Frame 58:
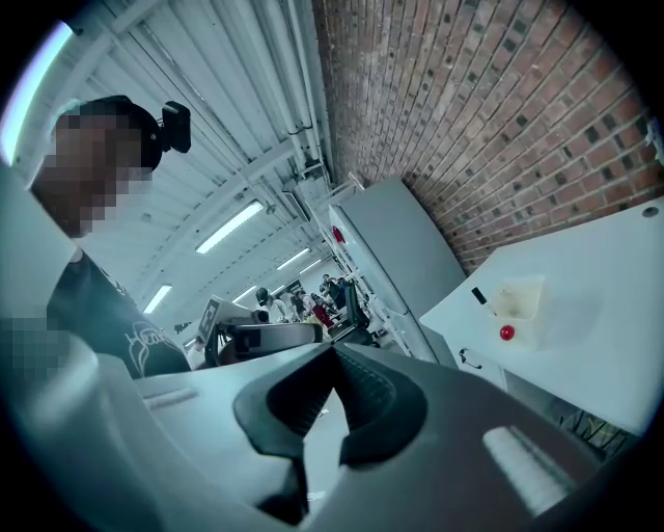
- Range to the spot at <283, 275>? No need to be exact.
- 3.8 metres
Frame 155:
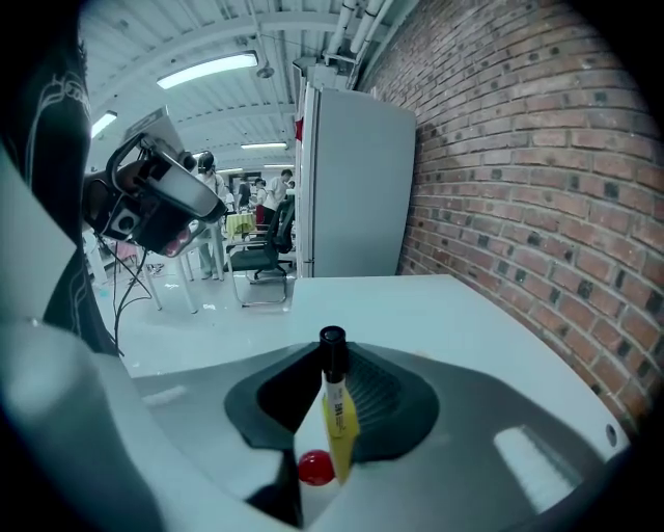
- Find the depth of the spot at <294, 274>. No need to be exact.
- 2.2 metres
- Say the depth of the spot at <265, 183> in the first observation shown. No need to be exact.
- 2.2 metres
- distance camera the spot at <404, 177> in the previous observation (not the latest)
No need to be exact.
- 1.0 metres
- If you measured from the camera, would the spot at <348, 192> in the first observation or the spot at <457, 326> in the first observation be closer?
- The spot at <457, 326> in the first observation
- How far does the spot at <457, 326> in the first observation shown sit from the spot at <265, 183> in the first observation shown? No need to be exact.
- 2.7 metres
